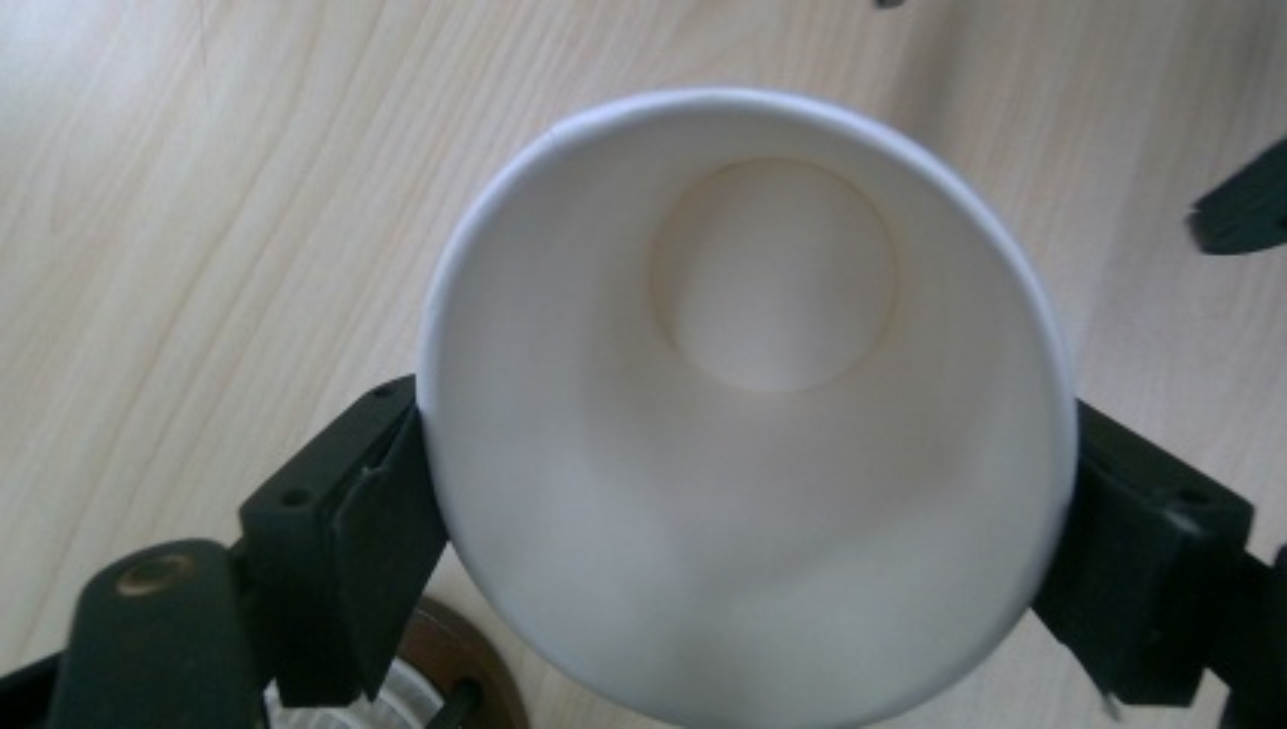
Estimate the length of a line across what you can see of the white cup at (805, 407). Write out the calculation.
Physical span ≈ 7.5 cm
Edge pixels: (420, 407), (1073, 407)
Span in pixels = 1073 − 420 = 653 px
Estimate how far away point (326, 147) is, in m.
0.213
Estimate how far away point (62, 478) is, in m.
0.201
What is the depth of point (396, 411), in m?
0.081
